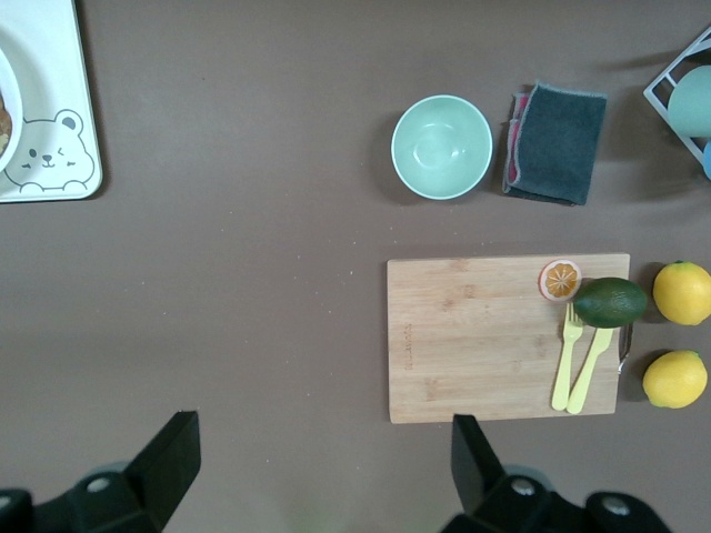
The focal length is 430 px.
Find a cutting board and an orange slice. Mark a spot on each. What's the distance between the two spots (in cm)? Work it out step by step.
Cutting board: pixel (474, 339), depth ≈ 59.2 cm
Orange slice: pixel (559, 280), depth ≈ 57.4 cm
Difference across the image ≈ 13.6 cm
Depth difference = 59.2 - 57.4 = 1.8 cm
Total distance = √(difference across the image² + depth difference²) = √(13.6² + 1.8²) = 13.7 cm
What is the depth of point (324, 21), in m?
0.53
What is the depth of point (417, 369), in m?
0.60
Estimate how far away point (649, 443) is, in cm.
64.1
